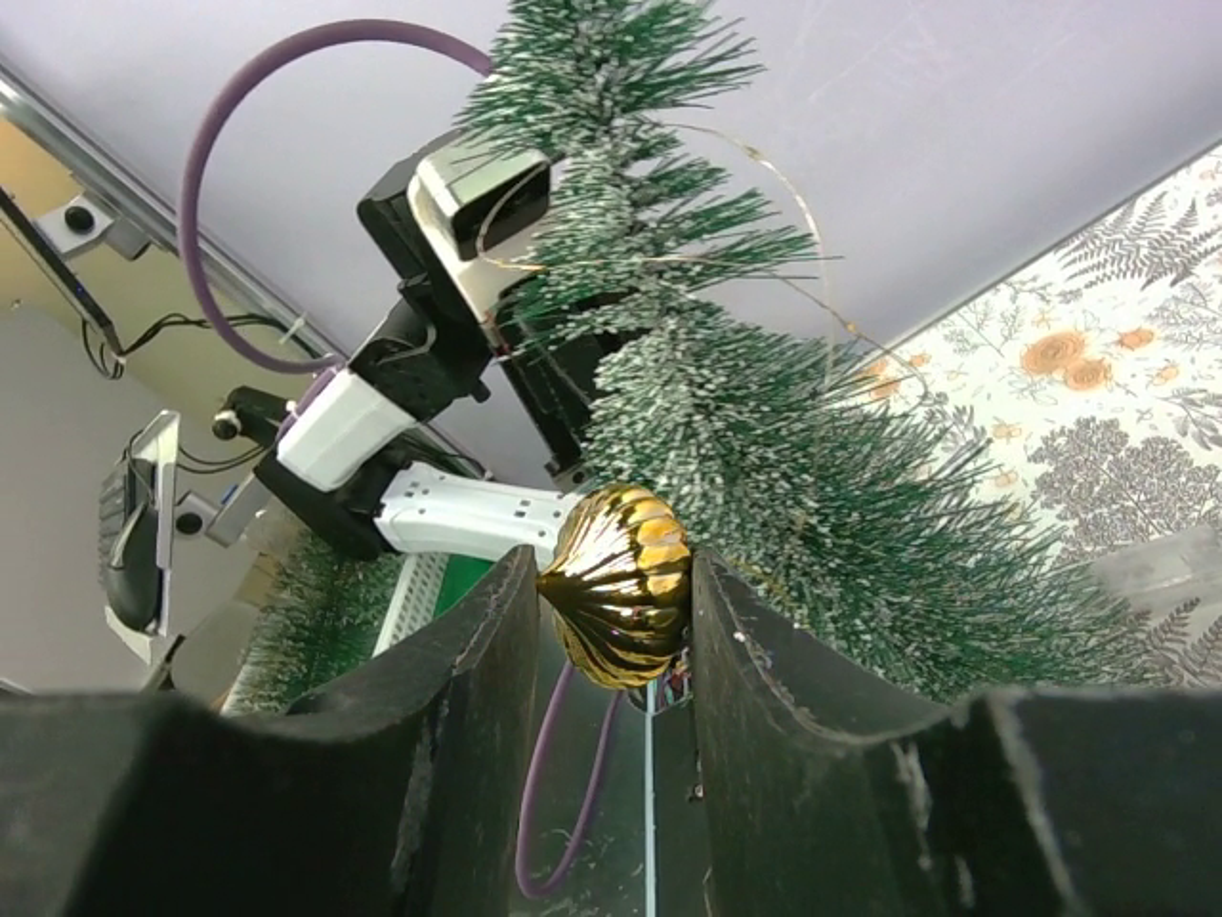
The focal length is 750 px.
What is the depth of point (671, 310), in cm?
19.5
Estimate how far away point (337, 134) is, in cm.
67.5
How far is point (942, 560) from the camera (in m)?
0.219
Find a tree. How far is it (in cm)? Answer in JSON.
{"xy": [745, 421], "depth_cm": 19.6}
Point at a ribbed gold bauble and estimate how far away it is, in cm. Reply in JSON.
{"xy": [617, 581], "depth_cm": 13.3}
